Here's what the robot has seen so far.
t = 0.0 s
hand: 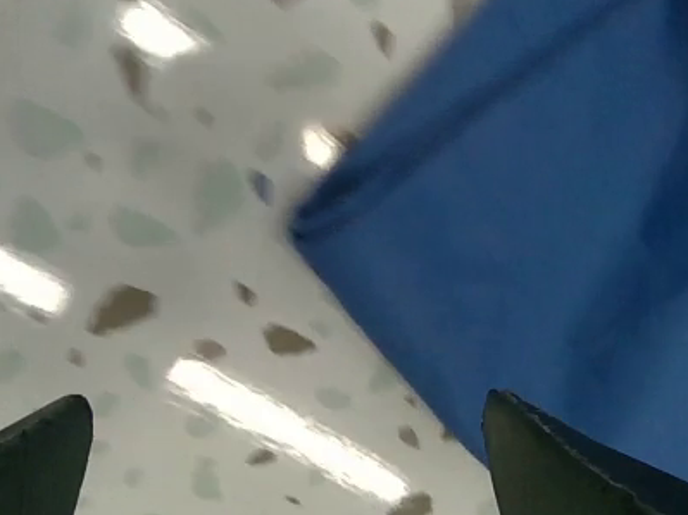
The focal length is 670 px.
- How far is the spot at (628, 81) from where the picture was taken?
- 24.2 cm.
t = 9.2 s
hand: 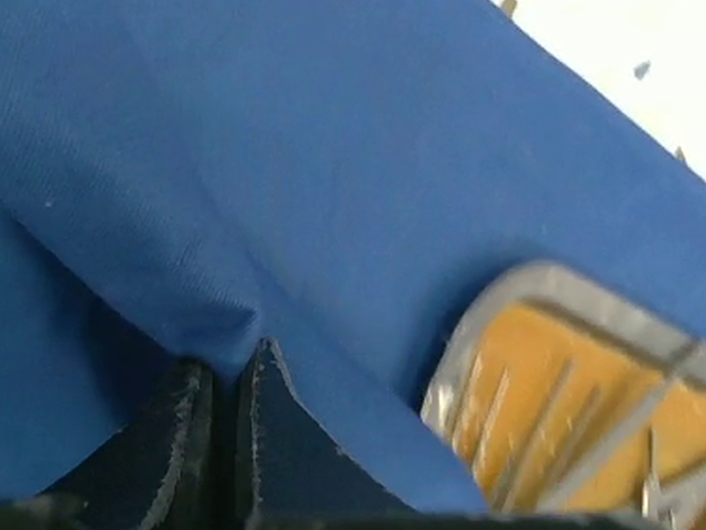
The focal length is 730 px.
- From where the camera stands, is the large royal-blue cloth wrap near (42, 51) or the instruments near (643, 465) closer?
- The large royal-blue cloth wrap.
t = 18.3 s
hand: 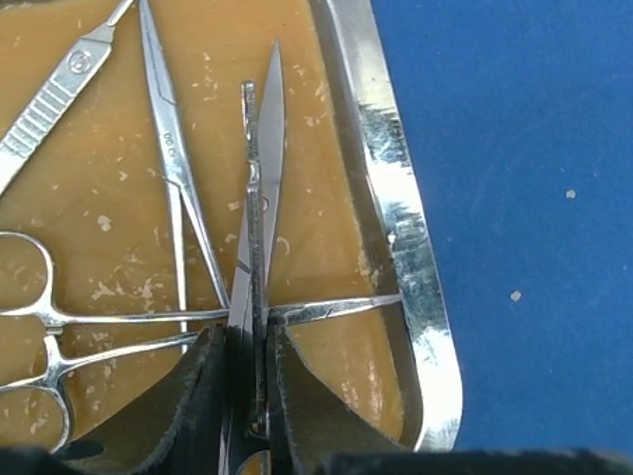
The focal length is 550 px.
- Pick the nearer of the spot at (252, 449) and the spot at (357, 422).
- The spot at (357, 422).
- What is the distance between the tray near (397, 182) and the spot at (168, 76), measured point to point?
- 7.3 cm.
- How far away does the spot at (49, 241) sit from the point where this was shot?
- 15.0 cm.
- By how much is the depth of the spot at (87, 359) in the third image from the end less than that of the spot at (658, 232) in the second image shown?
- 6.7 cm.
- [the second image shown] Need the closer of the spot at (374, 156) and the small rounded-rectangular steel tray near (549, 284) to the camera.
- The spot at (374, 156).
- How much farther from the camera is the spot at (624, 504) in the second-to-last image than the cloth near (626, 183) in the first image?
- 5.9 cm.
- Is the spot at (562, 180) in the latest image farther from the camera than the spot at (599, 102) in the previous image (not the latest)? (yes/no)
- No.
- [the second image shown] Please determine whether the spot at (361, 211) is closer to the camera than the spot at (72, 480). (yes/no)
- No.
